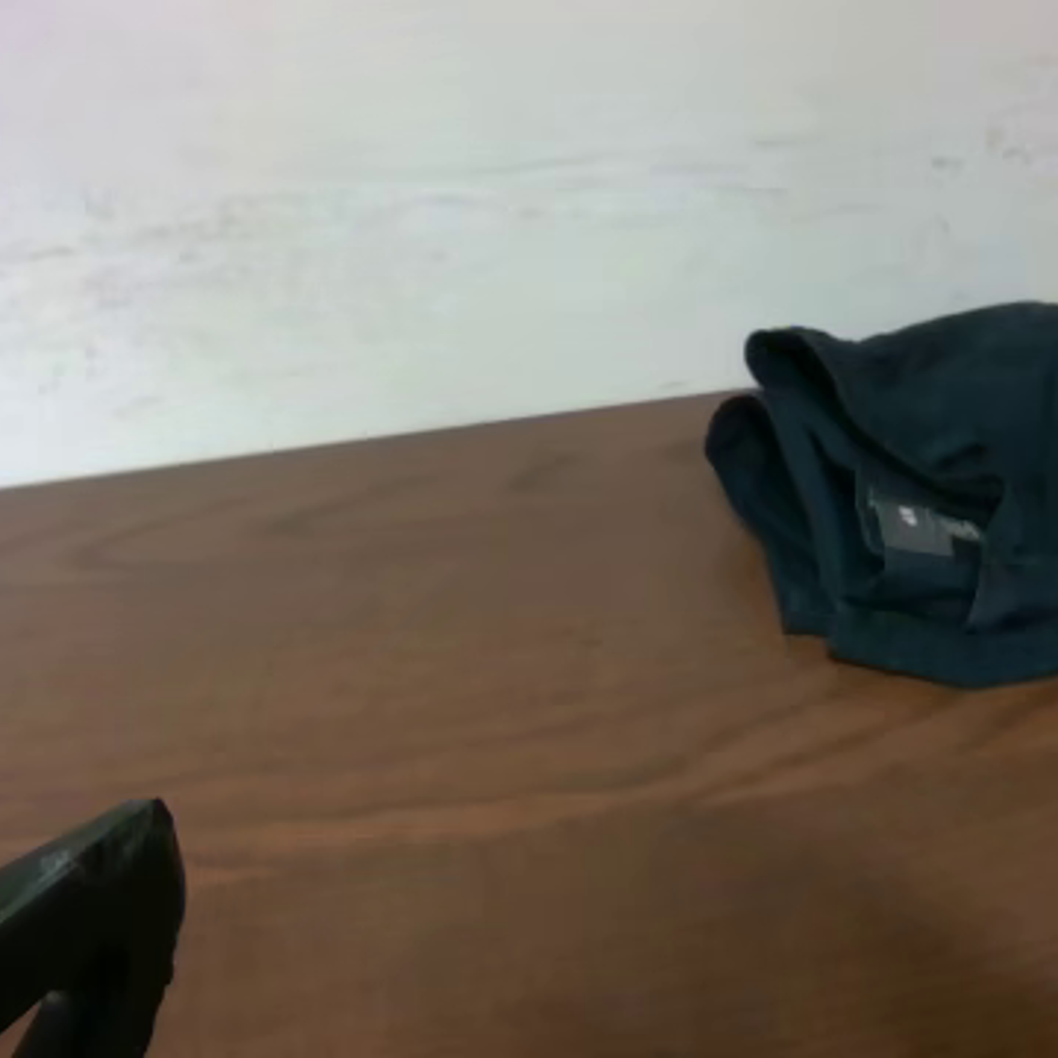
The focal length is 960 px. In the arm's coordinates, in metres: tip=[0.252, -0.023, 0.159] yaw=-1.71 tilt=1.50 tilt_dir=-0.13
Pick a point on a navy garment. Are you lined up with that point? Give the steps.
Navy garment: at (1033, 504)
Spot straight below the gripper: below the image
Error right in the image ≈ 0.155 m
Error up in the image ≈ 0.301 m
Image right, in the arm's axes = (cos(yaw), sin(yaw)) = (cos(-1.71), sin(-1.71)) = (-0.139, -0.990)
Image up, in the arm's axes = (-sin(yaw), cos(yaw)) = (0.990, -0.139)
Move = error right × image right + error up × image up = 0.155 × (-0.139, -0.990) + 0.301 × (0.990, -0.139) = (0.276, -0.195) m
New position = tip + move = (0.252, -0.023) + (0.276, -0.195) = (0.528, -0.218) m
Distance to move = √(0.276² + (-0.195)²) = 0.338 m
Lined up (within 0.02 m)? 0.338 ≥ 0.02, so no
